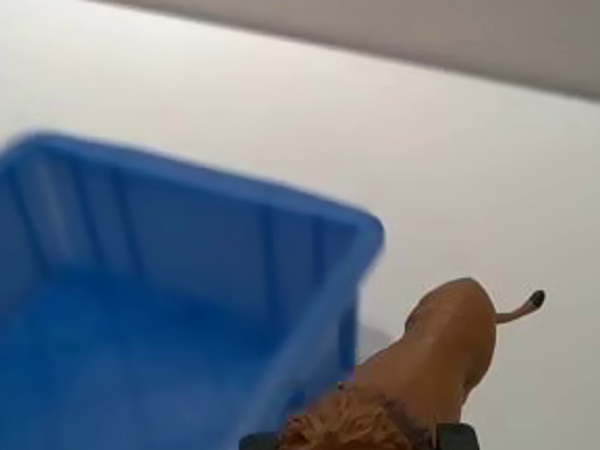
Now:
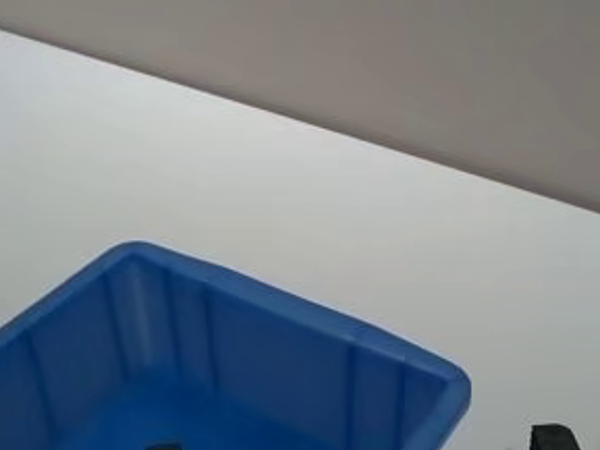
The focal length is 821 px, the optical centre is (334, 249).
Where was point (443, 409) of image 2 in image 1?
[355, 254]
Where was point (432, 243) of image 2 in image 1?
[343, 124]
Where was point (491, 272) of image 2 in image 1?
[402, 145]
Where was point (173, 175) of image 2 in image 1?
[75, 83]
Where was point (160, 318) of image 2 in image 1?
[72, 209]
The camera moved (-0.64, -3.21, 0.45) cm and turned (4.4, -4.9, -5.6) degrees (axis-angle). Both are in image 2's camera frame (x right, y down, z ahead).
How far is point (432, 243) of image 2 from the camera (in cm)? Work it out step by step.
In image 1: (343, 124)
Lens distortion: small
With the camera's turn undone = (343, 124) rotated by (-4.4, 4.9, 5.6) degrees = (422, 192)
Parallax in y = 192 − 243 = -51 px
Pixels from centre = 192 − 249 = -57 px
Depth = (focal length × move down − pixels from centre × move ahead) ÷ parallax = (821 × (-3.21) − (-57) × 0.45) ÷ (-51) = (-2635.41 − (-25.65)) ÷ (-51) = -2609.76 ÷ (-51) = 51.2 cm
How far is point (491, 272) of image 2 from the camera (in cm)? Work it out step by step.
In image 1: (402, 145)
Lens distortion: small
With the camera's turn undone = (402, 145) rotated by (-4.4, 4.9, 5.6) degrees = (479, 218)
Parallax in y = 218 − 272 = -54 px
Pixels from centre = 218 − 249 = -31 px
Depth = (focal length × move down − pixels from centre × move ahead) ÷ parallax = (821 × (-3.21) − (-31) × 0.45) ÷ (-54) = (-2635.41 − (-13.95)) ÷ (-54) = -2621.46 ÷ (-54) = 48.5 cm
